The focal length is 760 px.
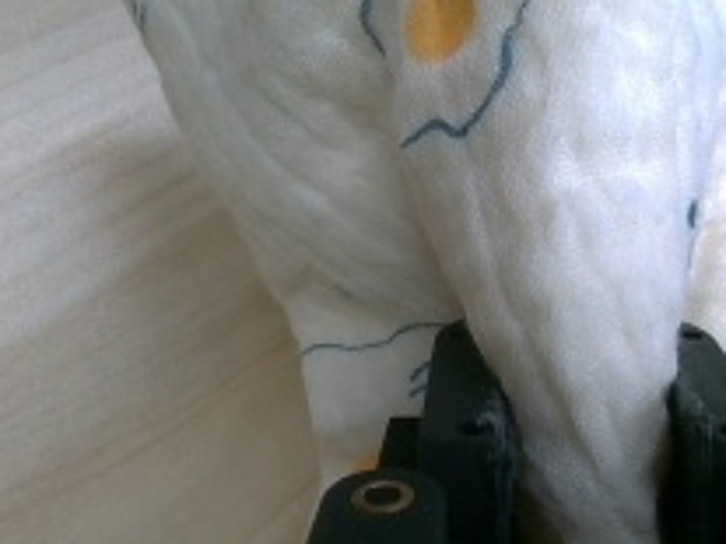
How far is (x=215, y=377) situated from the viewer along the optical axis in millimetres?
169

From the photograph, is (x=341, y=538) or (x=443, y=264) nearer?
(x=341, y=538)

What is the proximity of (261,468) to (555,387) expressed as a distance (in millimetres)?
100

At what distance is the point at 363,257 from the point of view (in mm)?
99

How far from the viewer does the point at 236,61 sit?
96 mm

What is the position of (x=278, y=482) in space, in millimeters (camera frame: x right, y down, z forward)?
(-18, 46, 167)

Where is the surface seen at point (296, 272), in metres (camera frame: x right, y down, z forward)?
(-0.009, 0.000, 0.113)

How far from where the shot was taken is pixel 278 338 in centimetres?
17.5

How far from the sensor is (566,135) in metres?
0.077

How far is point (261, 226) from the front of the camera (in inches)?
4.22

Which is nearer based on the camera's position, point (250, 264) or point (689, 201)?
point (689, 201)

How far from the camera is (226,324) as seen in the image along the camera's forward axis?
173mm

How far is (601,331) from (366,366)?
42mm

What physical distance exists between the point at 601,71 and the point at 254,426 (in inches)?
4.61

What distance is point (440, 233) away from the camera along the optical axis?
87mm

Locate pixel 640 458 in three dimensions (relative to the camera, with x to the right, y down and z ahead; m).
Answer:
(0.031, 0.021, 0.080)

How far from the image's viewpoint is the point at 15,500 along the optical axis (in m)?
0.152

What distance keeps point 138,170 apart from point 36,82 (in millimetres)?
26

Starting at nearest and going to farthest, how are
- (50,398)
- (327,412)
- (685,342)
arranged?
(685,342) → (327,412) → (50,398)

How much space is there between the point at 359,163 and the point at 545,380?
0.035m

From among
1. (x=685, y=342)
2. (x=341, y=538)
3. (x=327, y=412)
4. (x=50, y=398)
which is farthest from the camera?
(x=50, y=398)

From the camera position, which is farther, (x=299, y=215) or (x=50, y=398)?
(x=50, y=398)
